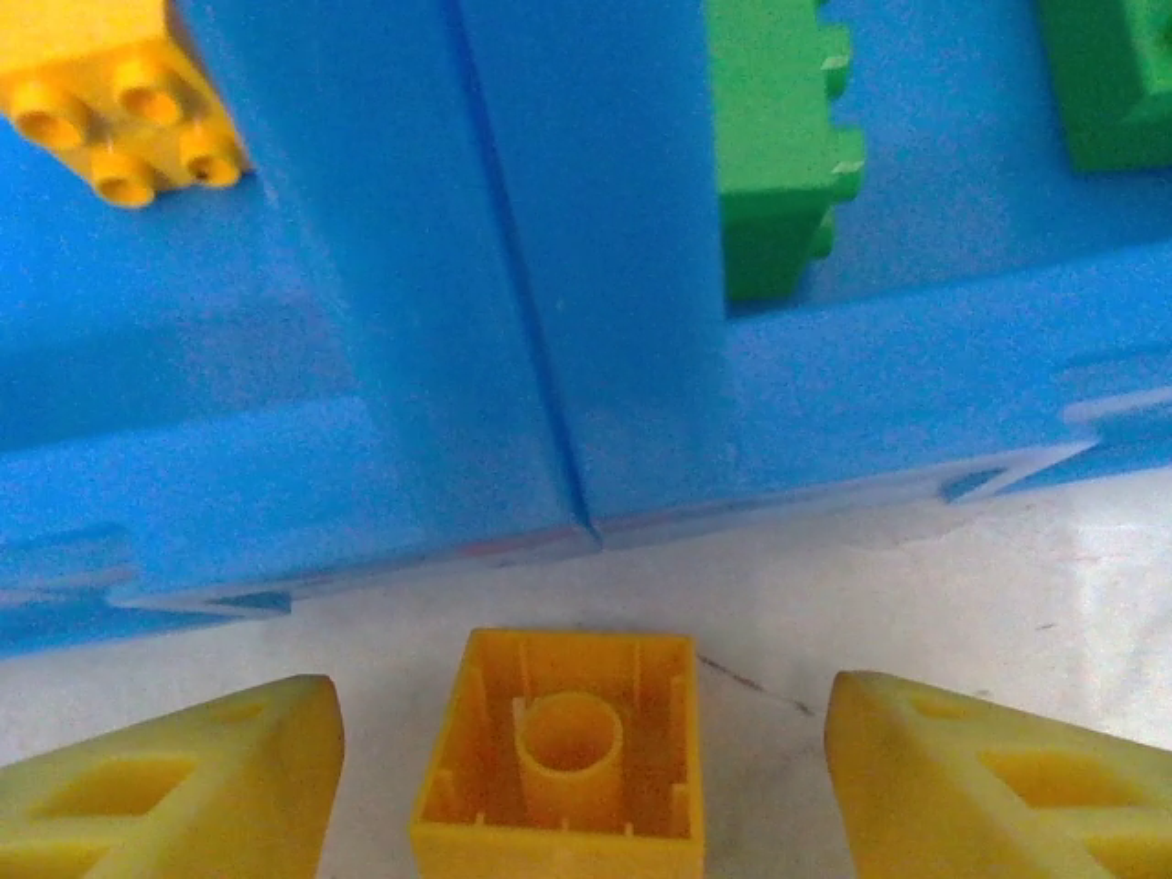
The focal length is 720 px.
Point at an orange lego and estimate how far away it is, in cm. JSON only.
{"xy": [592, 733], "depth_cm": 9.0}
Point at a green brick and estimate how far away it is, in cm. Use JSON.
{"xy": [788, 163], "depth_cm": 8.7}
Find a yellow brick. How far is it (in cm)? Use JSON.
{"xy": [103, 83], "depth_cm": 11.0}
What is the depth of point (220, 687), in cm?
11.3
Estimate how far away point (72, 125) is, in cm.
11.1
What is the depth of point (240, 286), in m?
0.126
